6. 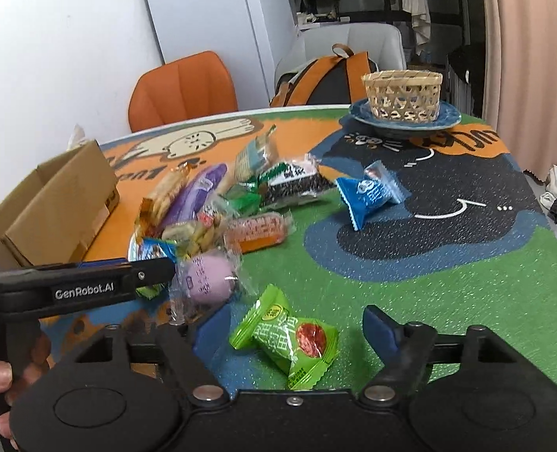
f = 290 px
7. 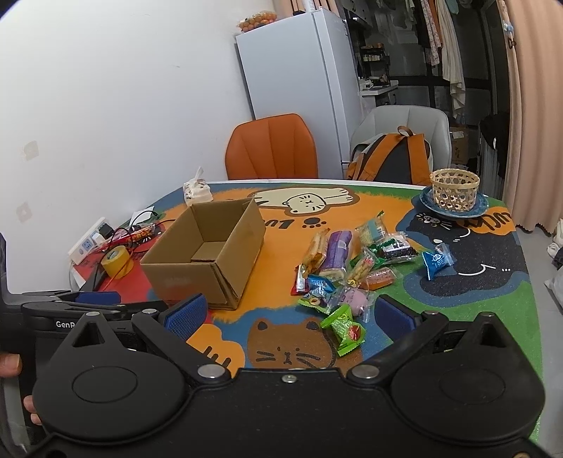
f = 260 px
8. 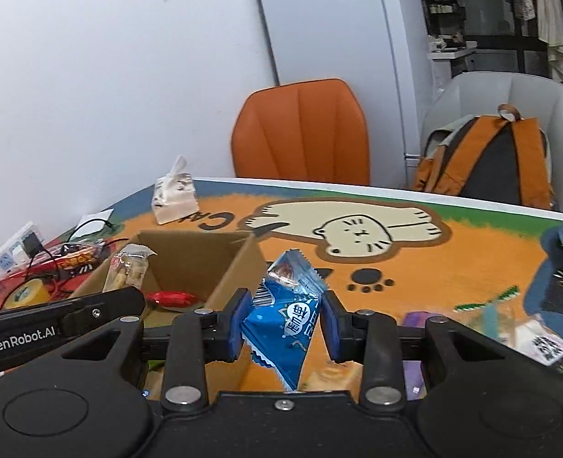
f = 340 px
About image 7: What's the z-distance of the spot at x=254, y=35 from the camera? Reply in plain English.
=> Measured from the camera, the spot at x=254, y=35 is 1118 mm away.
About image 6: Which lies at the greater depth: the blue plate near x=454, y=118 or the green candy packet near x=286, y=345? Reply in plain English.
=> Between the blue plate near x=454, y=118 and the green candy packet near x=286, y=345, the more distant from the lens is the blue plate.
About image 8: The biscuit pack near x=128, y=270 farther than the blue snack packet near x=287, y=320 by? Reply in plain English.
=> The additional distance from the camera to the biscuit pack near x=128, y=270, beyond the blue snack packet near x=287, y=320, is 66 mm.
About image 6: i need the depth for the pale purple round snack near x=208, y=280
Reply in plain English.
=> In camera coordinates, the pale purple round snack near x=208, y=280 has a depth of 196 mm.
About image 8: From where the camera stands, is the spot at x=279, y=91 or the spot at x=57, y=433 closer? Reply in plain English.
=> Between the spot at x=279, y=91 and the spot at x=57, y=433, the lens is nearest to the spot at x=57, y=433.
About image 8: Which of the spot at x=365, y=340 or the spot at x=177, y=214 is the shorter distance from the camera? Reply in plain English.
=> Between the spot at x=177, y=214 and the spot at x=365, y=340, the nearer to the camera turns out to be the spot at x=365, y=340.
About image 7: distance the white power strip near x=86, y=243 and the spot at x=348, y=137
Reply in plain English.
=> The distance of the white power strip near x=86, y=243 from the spot at x=348, y=137 is about 1247 mm.
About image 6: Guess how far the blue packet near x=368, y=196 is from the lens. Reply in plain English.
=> The z-distance from the camera to the blue packet near x=368, y=196 is 228 mm.
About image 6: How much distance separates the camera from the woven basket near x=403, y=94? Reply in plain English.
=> The depth of the woven basket near x=403, y=94 is 309 mm.
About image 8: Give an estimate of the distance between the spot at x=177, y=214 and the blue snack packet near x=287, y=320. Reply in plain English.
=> Straight-line distance, the spot at x=177, y=214 to the blue snack packet near x=287, y=320: 562 mm.
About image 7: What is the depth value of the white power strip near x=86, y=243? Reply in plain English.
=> Along the camera's viewing axis, the white power strip near x=86, y=243 is 686 mm out.
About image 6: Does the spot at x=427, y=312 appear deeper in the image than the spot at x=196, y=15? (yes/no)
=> No
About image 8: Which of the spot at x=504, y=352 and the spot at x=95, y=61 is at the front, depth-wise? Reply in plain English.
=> Of the spot at x=504, y=352 and the spot at x=95, y=61, the one in front from the camera's view is the spot at x=504, y=352.
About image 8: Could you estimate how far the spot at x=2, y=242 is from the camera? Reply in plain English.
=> The picture puts the spot at x=2, y=242 at a depth of 626 mm.
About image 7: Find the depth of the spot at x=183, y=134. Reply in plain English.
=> The spot at x=183, y=134 is at a depth of 1075 mm.
